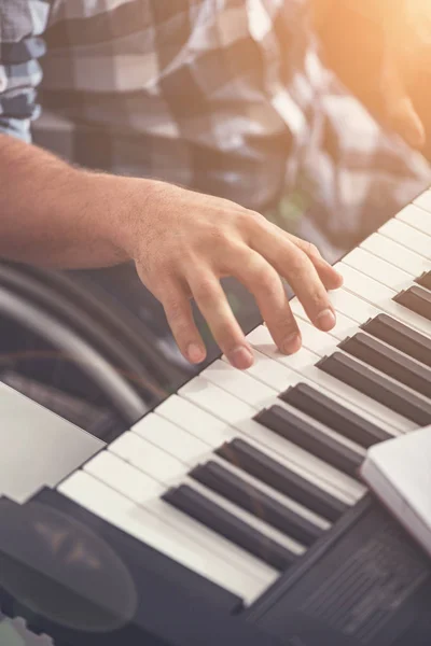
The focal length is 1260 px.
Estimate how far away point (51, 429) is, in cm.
80.5
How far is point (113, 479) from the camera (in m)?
0.726
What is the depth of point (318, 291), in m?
0.825
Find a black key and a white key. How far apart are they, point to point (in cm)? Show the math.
Black key: pixel (230, 527), depth: about 70.5 cm
White key: pixel (155, 534), depth: about 70.2 cm
Offset in the image plane: about 4.2 cm
Depth offset = 70.5 - 70.2 = 0.3 cm
Straight-line distance = sqrt(offset in the image plane^2 + depth offset^2) = sqrt(4.2^2 + 0.3^2) = 4.2 cm
